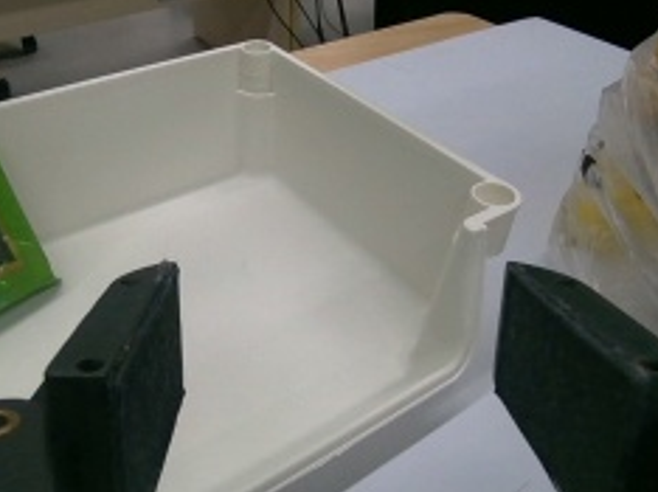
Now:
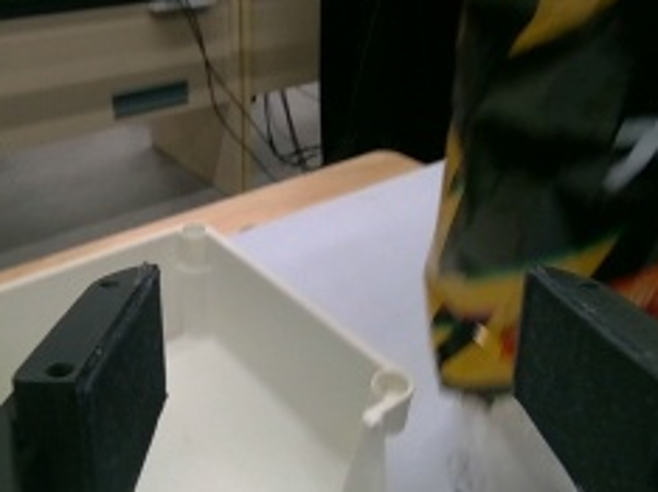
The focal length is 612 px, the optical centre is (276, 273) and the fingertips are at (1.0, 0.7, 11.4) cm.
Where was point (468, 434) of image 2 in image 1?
[571, 268]
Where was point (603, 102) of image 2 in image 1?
out of view
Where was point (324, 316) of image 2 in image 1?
[413, 131]
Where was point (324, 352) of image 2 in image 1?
[409, 172]
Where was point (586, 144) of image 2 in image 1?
out of view
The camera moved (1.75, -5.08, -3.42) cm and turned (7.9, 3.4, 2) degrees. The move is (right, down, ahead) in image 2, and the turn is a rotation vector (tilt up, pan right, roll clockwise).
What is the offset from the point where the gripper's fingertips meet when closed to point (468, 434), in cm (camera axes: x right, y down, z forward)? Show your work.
Match in image 1: (571, 268)
Lens distortion: small
Without the rotation = (571, 268) rotated by (-7.9, -3.4, -2) degrees = (530, 342)
Disparity in y = 342 − 434 = -92 px
Pixels from centre = 342 − 273 = 69 px
Depth = (focal length × move down − pixels from centre × move ahead) / disparity = (612 × (-5.08) − 69 × (-3.42)) / (-92) = (-3108.96 − (-235.98)) / (-92) = -2872.98 / (-92) = 31.2 cm
Right of the camera = (x − centre x) × depth / focal length = (468 − 276) × 31.2 / 612 = 9.8 cm
Down from the camera = (y − centre y) × depth / focal length = (434 − 273) × 31.2 / 612 = 8.2 cm
From the fingertips = (right, down, depth) − fingertips = (9.8, 8.2, 31.2) − (1.0, 0.7, 11.4) = (8.8, 7.5, 19.8) cm
Is that point where the fingertips would close? no
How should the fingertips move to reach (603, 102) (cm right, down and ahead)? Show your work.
Match in image 1: out of view, so can't triangulate
Depth by eye ≈ 14.6 cm
Right of the camera = (x − centre x) × depth / focal length = (603 − 276) × 14.6 / 612 = 7.8 cm
Down from the camera = (y − centre y) × depth / focal length = (102 − 273) × 14.6 / 612 = -4.1 cm
From the fingertips = (right, down, depth) − fingertips = (7.8, -4.1, 14.6) − (1.0, 0.7, 11.4) = (6.8, -4.8, 3.2) cm
Is that point where the fingertips would close? no
